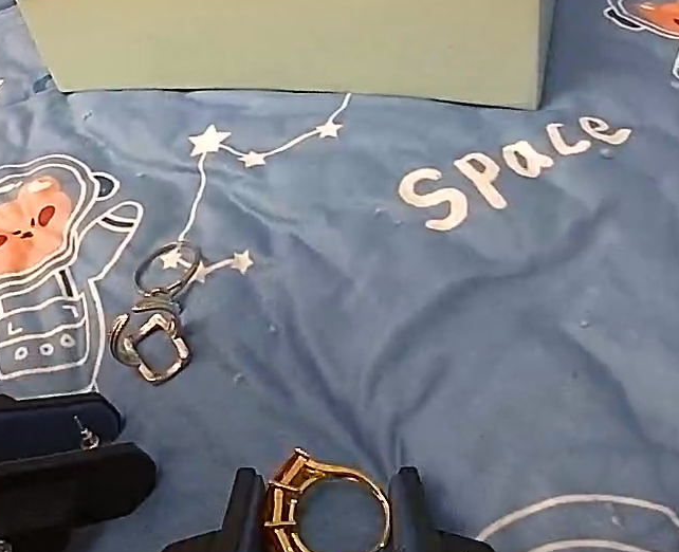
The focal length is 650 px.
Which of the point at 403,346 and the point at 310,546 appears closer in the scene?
the point at 310,546

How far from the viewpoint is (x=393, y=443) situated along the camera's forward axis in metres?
0.128

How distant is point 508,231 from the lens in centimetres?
16.0

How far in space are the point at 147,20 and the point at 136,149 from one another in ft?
0.164

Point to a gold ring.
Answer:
(329,517)

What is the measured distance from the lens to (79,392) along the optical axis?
0.458ft

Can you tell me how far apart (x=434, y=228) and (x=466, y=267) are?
0.015 metres

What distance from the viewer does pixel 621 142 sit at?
177 mm

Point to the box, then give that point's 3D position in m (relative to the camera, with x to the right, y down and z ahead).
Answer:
(305, 29), at (-0.011, -0.080, 0.200)

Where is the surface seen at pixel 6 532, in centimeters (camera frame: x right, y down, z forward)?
(-6.0, 4.5, 9.9)

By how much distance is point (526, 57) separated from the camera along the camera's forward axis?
0.598 ft

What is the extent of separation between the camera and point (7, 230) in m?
0.194

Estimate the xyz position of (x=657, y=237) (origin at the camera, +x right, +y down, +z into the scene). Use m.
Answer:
(0.081, -0.011, 0.153)

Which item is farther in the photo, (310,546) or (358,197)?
(358,197)

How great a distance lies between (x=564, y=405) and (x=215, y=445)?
0.074 m

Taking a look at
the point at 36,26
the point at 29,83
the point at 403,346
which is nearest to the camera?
the point at 403,346

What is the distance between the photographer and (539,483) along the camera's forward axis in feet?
0.386

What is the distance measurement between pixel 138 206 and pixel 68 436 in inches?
3.15

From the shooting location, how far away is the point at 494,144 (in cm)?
18.5
